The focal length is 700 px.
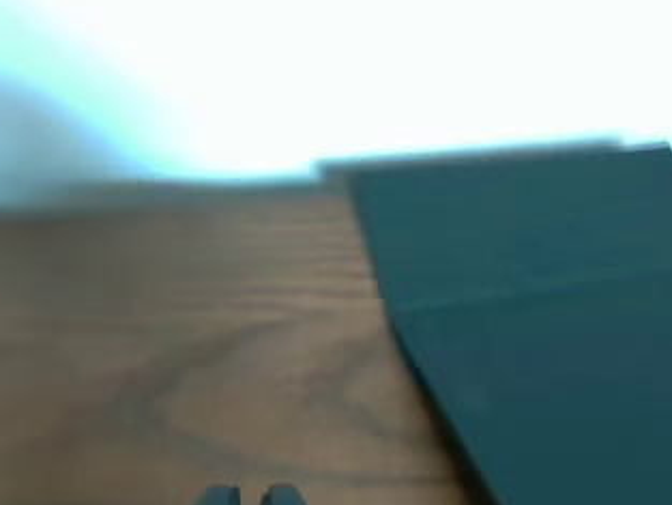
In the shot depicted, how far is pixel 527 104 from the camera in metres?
0.374

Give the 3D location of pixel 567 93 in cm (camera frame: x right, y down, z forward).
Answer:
(11.7, -8.1, 37.7)

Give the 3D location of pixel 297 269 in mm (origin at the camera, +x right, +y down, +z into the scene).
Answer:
(-20, 8, 336)

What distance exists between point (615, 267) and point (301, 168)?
0.171 m

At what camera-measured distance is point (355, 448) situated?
0.995 feet

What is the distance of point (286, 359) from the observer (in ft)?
1.028

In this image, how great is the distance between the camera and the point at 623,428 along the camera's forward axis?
297mm

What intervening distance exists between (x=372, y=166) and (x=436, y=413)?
13.2 centimetres

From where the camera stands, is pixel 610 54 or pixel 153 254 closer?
pixel 153 254

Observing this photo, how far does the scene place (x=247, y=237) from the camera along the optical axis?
1.107 feet

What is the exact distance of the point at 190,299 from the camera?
314mm

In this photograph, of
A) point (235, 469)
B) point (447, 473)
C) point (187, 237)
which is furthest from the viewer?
point (187, 237)

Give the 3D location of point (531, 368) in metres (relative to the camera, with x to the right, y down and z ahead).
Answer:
(0.084, 0.051, 0.318)

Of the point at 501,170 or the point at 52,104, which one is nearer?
the point at 52,104

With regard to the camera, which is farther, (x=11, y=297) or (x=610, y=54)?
(x=610, y=54)

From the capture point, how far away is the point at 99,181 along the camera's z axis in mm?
327

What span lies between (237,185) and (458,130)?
0.119 meters

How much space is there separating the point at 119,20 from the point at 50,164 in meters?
0.080

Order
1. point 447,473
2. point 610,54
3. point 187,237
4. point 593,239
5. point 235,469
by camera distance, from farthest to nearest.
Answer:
point 593,239
point 610,54
point 187,237
point 447,473
point 235,469

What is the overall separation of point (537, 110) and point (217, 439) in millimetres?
236

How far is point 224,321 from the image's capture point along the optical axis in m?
0.314

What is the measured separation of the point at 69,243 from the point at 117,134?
0.055 meters

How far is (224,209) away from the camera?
34.1 cm
